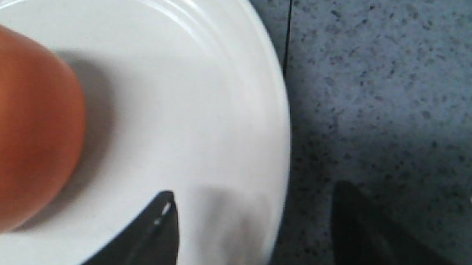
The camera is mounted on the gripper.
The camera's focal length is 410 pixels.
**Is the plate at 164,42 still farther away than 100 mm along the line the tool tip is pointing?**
nope

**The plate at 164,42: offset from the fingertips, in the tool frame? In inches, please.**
left by 1.4 in, up by 1.4 in, forward by 2.5 in

